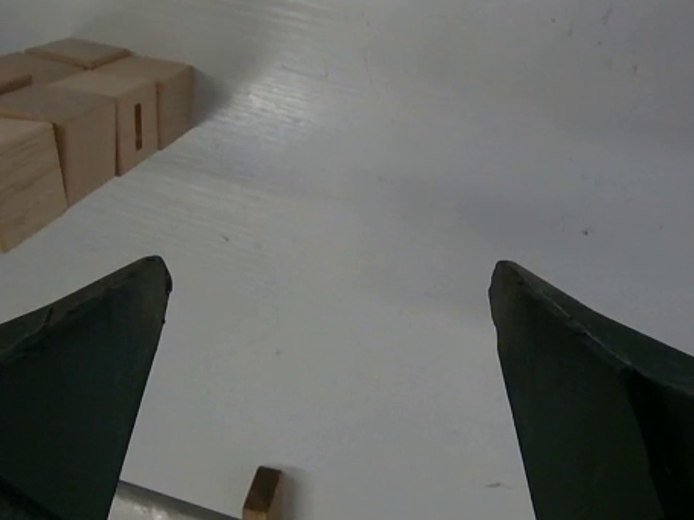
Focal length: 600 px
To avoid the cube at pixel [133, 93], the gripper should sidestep right.
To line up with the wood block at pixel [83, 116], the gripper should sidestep left.
